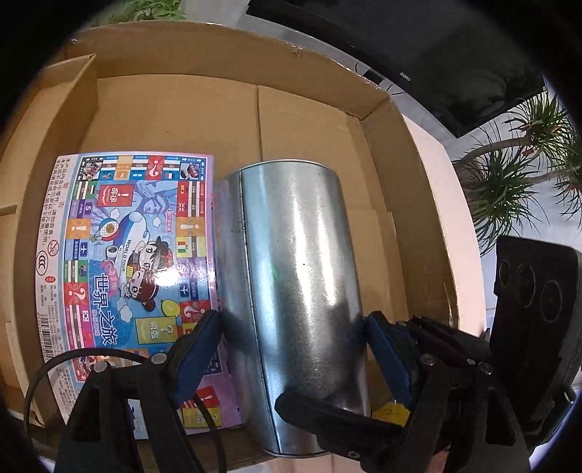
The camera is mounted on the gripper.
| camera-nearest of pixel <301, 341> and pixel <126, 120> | pixel <301, 341> |
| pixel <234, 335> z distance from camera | 9.6 centimeters |
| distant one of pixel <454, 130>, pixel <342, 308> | pixel <454, 130> |
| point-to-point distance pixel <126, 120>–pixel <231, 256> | 16.2 centimeters |
